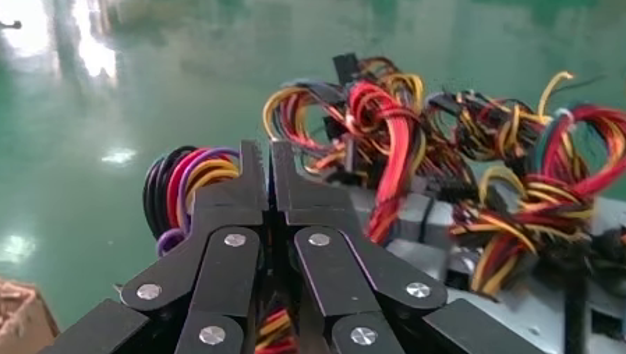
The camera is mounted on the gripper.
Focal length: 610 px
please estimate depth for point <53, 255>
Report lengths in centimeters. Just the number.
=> 200.2
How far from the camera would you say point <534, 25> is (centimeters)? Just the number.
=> 435.4
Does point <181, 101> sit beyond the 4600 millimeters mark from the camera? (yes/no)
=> no
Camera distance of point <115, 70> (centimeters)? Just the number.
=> 349.0
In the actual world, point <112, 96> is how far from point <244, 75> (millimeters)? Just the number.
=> 755
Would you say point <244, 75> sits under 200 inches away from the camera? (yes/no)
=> yes
